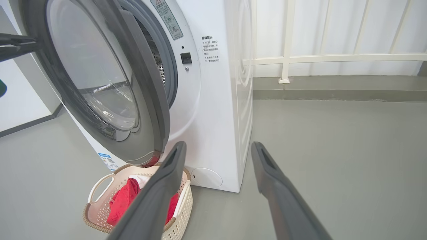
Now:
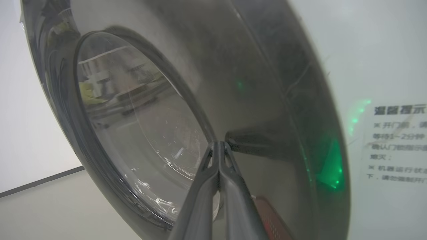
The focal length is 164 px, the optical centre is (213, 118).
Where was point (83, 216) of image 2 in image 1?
[48, 155]
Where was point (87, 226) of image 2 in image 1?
[55, 160]
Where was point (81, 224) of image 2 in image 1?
[48, 160]
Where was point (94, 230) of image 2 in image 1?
[64, 161]
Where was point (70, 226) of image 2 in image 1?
[37, 163]
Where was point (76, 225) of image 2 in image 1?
[44, 162]
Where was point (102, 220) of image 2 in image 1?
[69, 154]
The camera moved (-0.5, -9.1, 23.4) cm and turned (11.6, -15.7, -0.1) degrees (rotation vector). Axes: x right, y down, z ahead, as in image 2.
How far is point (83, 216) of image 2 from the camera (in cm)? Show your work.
In image 1: (48, 155)
Lens distortion: too large to triangulate
Estimated depth ≈ 77.0 cm
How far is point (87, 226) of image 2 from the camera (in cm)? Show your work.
In image 1: (55, 160)
Lens distortion: too large to triangulate
Estimated depth ≈ 71.1 cm
